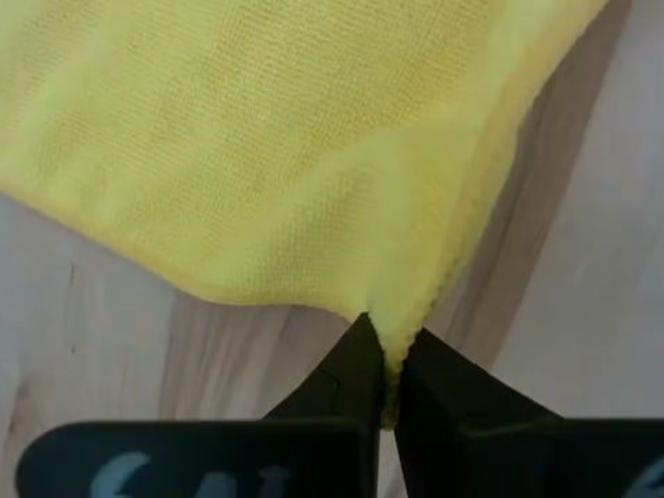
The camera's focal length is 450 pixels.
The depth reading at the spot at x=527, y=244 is 125mm.
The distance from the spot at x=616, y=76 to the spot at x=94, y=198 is 158mm.
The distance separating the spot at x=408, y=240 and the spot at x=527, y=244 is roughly 37mm.
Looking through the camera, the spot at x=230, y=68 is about 133mm away.
